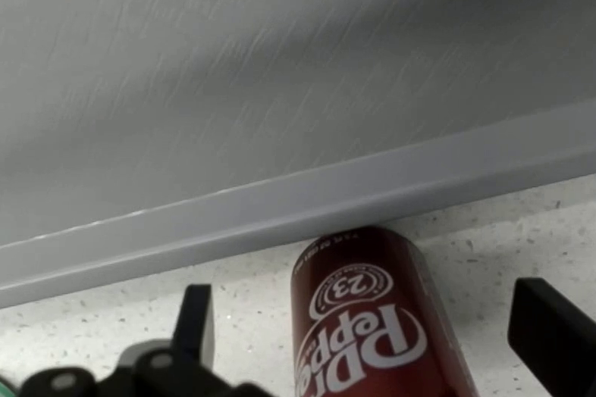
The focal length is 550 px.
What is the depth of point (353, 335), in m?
0.169
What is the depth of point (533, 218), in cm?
21.9
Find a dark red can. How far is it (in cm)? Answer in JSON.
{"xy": [379, 365], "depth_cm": 15.7}
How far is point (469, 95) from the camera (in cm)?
19.0
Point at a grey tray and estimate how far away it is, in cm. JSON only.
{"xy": [52, 134], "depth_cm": 20.1}
